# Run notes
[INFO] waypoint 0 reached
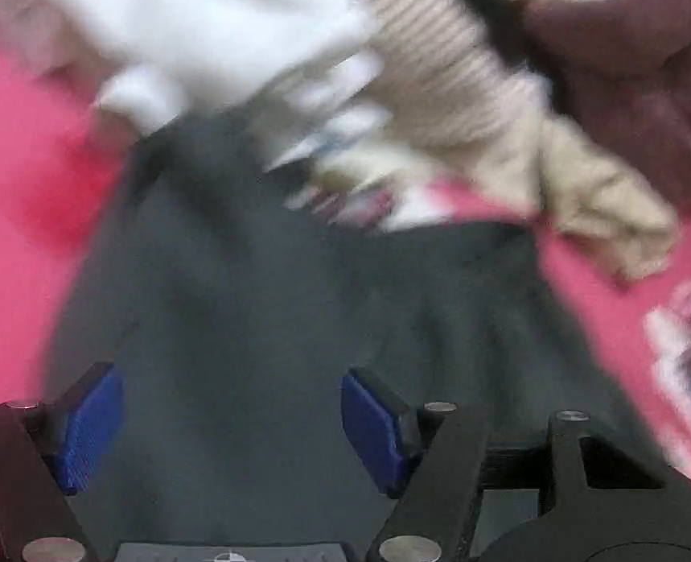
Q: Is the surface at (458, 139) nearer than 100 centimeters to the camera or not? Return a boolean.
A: True
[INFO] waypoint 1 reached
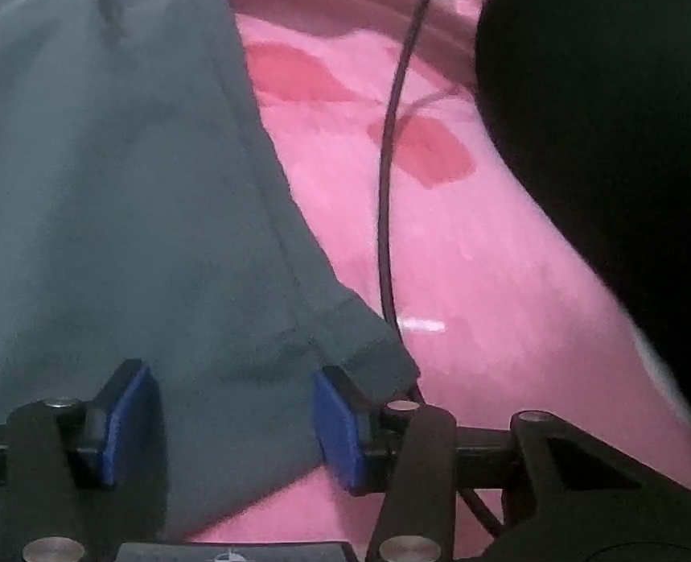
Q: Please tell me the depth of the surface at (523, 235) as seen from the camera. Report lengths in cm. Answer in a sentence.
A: It's roughly 23.6 centimeters from the lens.
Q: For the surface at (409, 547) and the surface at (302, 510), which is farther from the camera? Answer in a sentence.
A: I'd go with the surface at (302, 510).
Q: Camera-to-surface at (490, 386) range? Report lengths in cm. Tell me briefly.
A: 18.6 centimeters, roughly.
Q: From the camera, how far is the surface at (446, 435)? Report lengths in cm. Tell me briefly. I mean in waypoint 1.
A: About 9.7 centimeters from the camera.
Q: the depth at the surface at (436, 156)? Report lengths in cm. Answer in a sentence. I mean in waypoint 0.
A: It's roughly 54.8 centimeters from the lens.
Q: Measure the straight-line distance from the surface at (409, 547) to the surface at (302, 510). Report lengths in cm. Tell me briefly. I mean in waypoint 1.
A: 8.2 centimeters
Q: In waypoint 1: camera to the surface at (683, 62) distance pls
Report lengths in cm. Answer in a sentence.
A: It's 18.3 centimeters away.
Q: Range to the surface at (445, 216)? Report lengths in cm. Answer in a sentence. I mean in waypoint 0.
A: It's 50.8 centimeters away.
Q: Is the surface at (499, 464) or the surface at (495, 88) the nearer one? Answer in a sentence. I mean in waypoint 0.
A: I'd say the surface at (499, 464).
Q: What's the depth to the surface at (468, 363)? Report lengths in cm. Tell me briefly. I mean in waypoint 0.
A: Roughly 36.0 centimeters.
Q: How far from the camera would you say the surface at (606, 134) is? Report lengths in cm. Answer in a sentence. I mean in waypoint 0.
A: I'd estimate 89.2 centimeters.
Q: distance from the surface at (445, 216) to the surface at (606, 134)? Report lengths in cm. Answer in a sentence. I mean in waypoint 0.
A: I'd say 54.4 centimeters.
